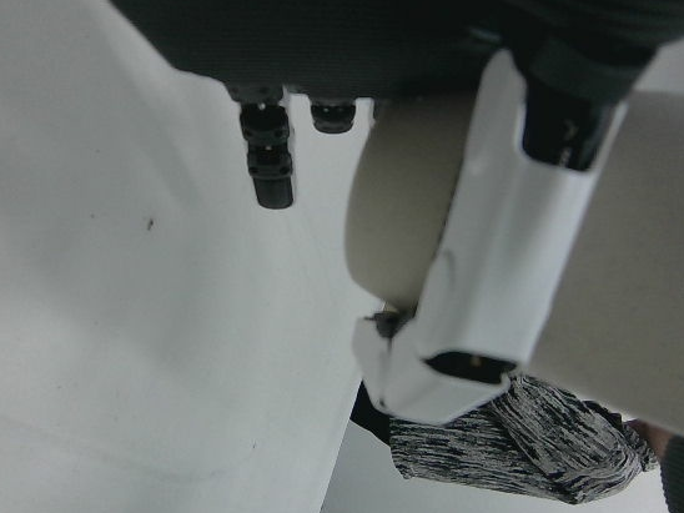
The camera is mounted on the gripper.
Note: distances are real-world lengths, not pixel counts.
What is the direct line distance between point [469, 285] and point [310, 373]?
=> Approx. 73.7cm.
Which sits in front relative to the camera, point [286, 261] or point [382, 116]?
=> Point [382, 116].
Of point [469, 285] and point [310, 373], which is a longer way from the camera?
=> Point [310, 373].
